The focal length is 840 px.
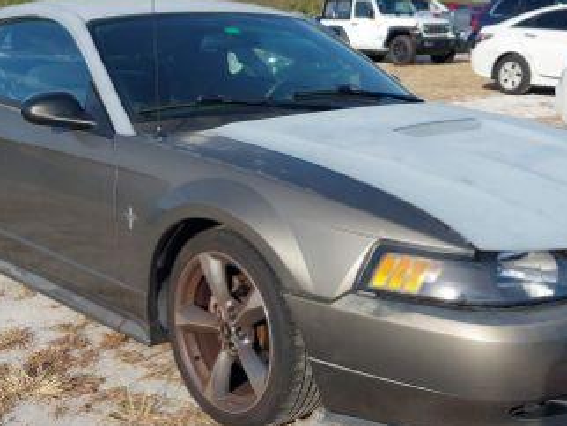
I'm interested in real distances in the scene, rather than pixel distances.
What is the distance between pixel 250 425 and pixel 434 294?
0.84 metres

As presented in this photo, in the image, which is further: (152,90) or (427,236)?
(152,90)

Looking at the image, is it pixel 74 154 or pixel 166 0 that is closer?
pixel 74 154

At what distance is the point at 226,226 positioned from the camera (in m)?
2.70

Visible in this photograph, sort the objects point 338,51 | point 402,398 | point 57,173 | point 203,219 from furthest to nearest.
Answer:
point 338,51 → point 57,173 → point 203,219 → point 402,398

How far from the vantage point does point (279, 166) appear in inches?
106

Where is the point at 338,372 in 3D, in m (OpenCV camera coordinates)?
(0.16, 0.46, 2.40)

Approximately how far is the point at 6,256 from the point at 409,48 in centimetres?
1644

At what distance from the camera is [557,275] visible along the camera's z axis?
2.30m

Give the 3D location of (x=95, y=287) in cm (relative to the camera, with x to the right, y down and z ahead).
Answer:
(-74, 30, 332)

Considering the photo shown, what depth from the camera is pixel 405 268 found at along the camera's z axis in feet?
7.58

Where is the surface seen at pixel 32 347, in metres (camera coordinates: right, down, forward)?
(-1.08, 0.58, 3.63)

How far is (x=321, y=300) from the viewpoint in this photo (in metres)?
2.39

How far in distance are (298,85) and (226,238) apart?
1.10 meters

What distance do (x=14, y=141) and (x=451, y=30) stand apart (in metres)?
17.5

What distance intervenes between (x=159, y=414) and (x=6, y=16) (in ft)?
7.26

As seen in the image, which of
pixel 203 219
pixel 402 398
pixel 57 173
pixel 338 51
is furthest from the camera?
pixel 338 51

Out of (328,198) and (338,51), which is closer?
(328,198)

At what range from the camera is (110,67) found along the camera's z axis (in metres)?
3.31

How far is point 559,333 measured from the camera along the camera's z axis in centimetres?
218

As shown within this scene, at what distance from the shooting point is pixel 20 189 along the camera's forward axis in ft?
11.9

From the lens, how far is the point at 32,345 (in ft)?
12.0

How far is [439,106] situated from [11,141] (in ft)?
6.15
